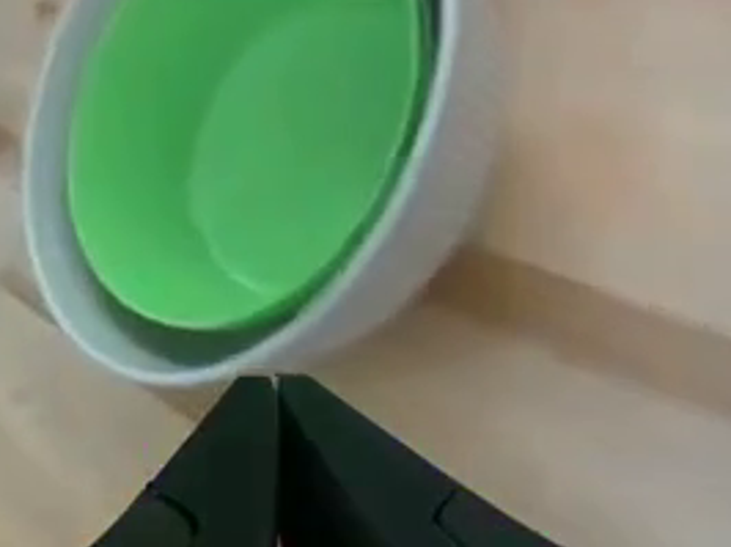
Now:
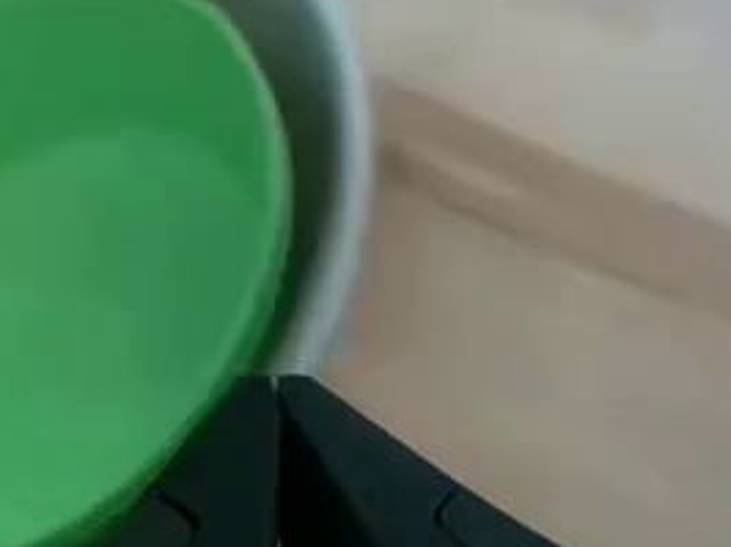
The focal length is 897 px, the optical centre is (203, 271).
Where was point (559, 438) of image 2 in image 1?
[630, 91]
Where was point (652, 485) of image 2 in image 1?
[699, 98]
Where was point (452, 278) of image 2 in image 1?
[533, 13]
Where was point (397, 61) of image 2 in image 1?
out of view
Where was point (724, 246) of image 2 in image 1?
out of view
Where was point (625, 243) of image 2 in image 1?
out of view
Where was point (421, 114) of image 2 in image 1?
out of view
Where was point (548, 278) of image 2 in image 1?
out of view
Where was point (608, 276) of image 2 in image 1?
out of view
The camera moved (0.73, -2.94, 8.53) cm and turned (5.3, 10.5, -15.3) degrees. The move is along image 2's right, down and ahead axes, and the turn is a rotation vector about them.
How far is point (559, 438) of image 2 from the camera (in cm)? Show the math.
Same point in image 1: (630, 91)
Lens distortion: small
Without the rotation = (630, 91) rotated by (-5.3, -10.5, 15.3) degrees = (460, 273)
Shift in y = 273 - 438 = -165 px
Pixels from centre = 273 - 271 = 2 px
Depth = (focal length * move down - pixels from centre * move ahead) / shift = (897 * (-2.94) - 2 * 8.53) / (-165) = (-2637.18 - 17.06) / (-165) = -2654.24 / (-165) = 16.1 cm
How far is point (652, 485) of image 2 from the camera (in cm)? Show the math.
Same point in image 1: (699, 98)
Lens distortion: small
Without the rotation = (699, 98) rotated by (-5.3, -10.5, 15.3) degrees = (515, 296)
Shift in y = 296 - 485 = -189 px
Pixels from centre = 296 - 271 = 25 px
Depth = (focal length * move down - pixels from centre * move ahead) / shift = (897 * (-2.94) - 25 * 8.53) / (-189) = (-2637.18 - 213.25) / (-189) = -2850.43 / (-189) = 15.1 cm
